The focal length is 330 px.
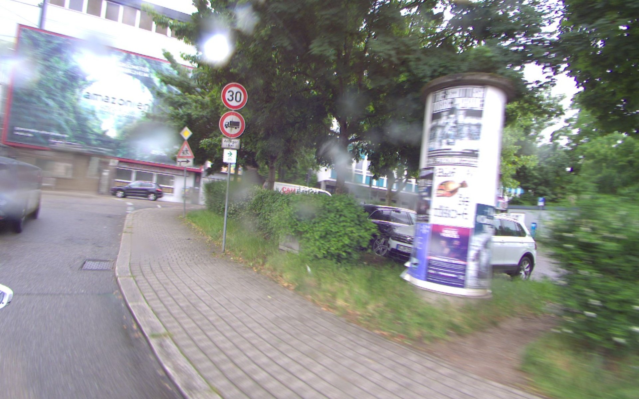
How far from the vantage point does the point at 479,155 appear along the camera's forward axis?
15.6 ft

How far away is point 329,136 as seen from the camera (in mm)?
8532

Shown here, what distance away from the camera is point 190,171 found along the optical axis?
34.0 meters

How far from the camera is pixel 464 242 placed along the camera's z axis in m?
4.76

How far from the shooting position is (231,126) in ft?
25.1

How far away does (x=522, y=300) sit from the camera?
5.69 metres

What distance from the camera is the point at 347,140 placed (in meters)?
8.34

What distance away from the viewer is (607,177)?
23131 millimetres

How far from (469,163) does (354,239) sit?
2439 mm

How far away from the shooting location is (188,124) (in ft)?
47.4

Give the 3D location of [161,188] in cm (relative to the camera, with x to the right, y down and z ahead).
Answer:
(-1506, -179, 3107)

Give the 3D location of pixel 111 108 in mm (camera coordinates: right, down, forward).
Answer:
(-19400, -8957, 30440)

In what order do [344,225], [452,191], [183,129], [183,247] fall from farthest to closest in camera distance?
[183,129], [183,247], [344,225], [452,191]

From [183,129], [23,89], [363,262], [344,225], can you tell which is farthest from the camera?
[23,89]

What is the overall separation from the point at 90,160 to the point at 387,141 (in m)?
32.4

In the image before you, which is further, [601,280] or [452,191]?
[452,191]

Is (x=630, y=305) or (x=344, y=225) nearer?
(x=630, y=305)

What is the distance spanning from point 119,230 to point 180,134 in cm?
697

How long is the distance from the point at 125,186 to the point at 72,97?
8.92 m

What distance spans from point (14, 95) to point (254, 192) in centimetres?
3055

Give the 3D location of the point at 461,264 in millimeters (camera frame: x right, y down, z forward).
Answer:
(2032, 779, 4759)

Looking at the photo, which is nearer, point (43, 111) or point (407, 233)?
point (407, 233)

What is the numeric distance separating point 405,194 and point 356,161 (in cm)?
3677
